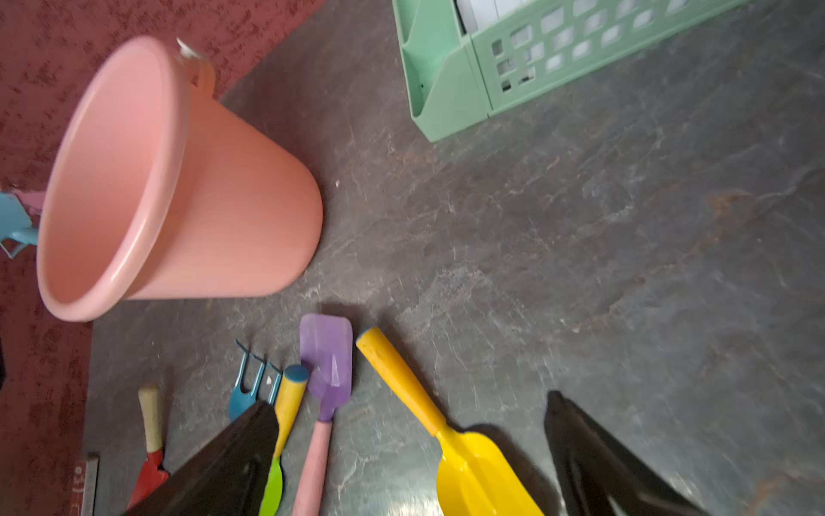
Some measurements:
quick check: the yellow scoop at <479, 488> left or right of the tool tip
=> Should be right.
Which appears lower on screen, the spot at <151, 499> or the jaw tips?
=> The spot at <151, 499> is lower in the photo.
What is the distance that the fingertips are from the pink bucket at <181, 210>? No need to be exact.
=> Approximately 20 cm.
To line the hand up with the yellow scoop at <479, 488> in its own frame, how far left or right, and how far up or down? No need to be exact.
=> The gripper should go 6 cm right and 17 cm down.
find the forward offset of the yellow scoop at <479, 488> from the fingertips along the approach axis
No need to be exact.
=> Close to 7 cm.
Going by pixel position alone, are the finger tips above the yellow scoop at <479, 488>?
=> Yes.
